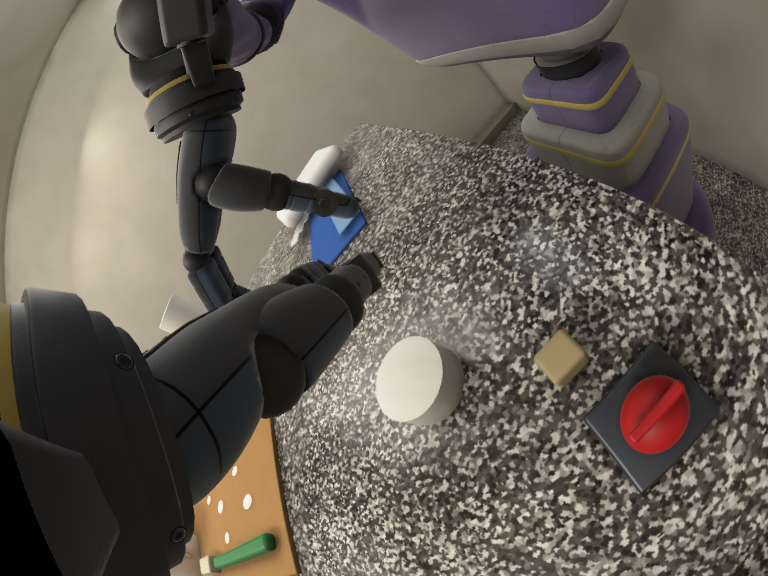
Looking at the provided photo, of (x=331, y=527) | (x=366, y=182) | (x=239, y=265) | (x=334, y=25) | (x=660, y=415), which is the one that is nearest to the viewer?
(x=660, y=415)

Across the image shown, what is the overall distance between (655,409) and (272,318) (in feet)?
0.47

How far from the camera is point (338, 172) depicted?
2.097ft

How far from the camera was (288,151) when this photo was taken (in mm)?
1233

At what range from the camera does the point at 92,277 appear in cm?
111.8

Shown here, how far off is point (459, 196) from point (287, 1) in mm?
399

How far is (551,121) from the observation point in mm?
442

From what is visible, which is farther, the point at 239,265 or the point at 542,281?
the point at 239,265

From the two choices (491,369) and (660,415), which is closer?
(660,415)

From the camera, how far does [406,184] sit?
395mm

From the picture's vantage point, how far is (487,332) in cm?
20.9

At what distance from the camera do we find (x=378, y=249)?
37.4cm

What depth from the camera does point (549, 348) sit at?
139mm

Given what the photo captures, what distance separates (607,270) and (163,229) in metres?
1.65

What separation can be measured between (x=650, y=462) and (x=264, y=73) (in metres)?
1.52

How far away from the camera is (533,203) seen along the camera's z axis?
0.22m

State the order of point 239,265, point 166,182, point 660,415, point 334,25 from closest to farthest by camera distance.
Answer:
point 660,415, point 334,25, point 166,182, point 239,265

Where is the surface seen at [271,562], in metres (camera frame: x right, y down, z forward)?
(-0.144, 0.352, 0.244)

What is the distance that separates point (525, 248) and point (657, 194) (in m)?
0.42

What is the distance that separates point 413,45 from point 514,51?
0.19m

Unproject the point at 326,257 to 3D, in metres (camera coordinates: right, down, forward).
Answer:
(-0.092, -0.049, 0.468)

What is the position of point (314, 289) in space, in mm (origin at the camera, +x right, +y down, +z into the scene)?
(-22, 0, 92)

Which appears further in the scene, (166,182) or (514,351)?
(166,182)
